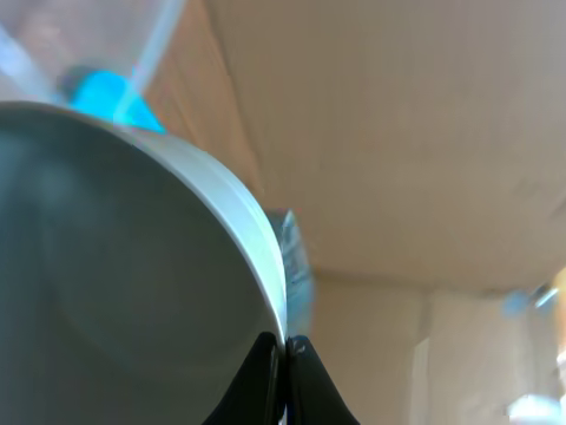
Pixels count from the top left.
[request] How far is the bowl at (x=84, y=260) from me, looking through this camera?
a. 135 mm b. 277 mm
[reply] a. 135 mm
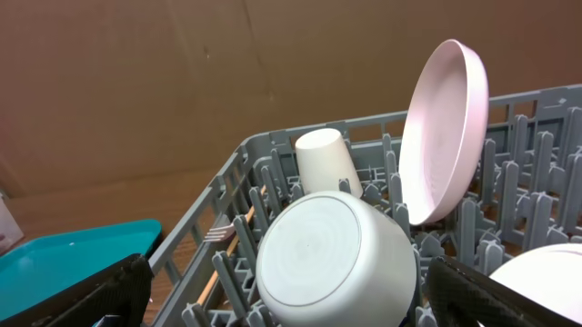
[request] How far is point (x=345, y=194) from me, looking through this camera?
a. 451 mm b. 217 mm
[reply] b. 217 mm
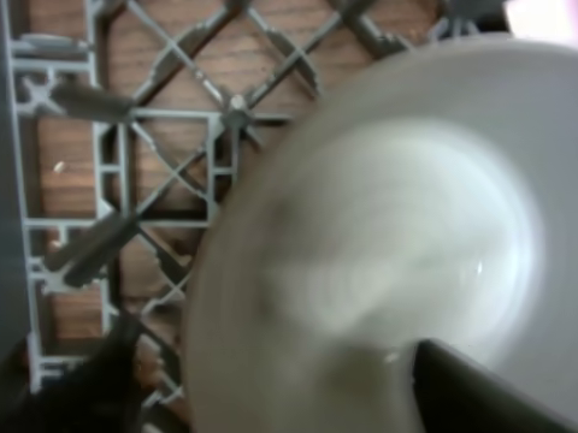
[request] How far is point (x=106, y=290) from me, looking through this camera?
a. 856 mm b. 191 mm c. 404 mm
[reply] b. 191 mm
